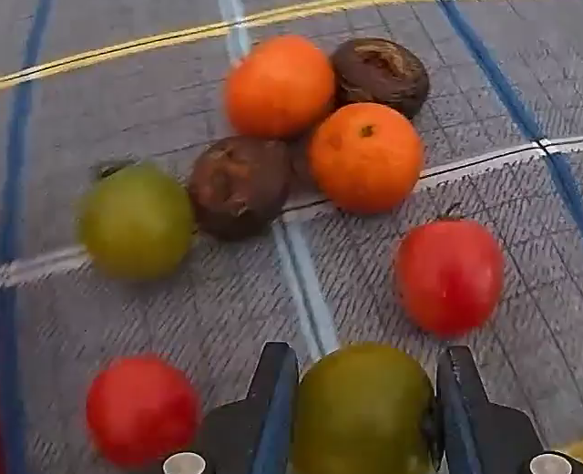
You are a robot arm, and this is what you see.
If you measured straight from the surface at (416, 203) to the surface at (77, 437) with a ruler, what would you get? A rough figure will do. Tell me briefly. Answer: roughly 13 centimetres
Does the surface at (416, 203) or the surface at (77, 437) sit farther from the camera? Tell me briefly. Answer: Farther: the surface at (416, 203)
depth of the surface at (512, 131)
A rough figure will do. Tell me briefly. Answer: I'd say 20 centimetres.
